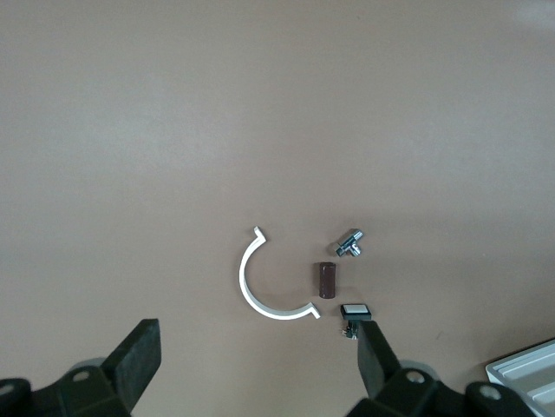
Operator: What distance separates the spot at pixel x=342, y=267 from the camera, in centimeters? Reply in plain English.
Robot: From the lens, the spot at pixel x=342, y=267 is about 62.2 cm away.
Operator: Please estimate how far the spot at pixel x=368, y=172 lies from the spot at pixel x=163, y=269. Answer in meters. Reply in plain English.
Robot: distance from the spot at pixel x=368, y=172 to the spot at pixel x=163, y=269 is roughly 0.409 m
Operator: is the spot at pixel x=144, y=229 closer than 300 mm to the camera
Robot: No
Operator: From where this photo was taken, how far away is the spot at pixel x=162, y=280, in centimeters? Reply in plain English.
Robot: Along the camera's viewing axis, the spot at pixel x=162, y=280 is 61.1 cm out.
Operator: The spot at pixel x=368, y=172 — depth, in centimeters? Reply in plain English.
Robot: Measured from the camera, the spot at pixel x=368, y=172 is 60.3 cm away.
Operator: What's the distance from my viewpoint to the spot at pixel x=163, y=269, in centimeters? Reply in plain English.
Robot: From the viewpoint of this photo, the spot at pixel x=163, y=269 is 60.9 cm away.
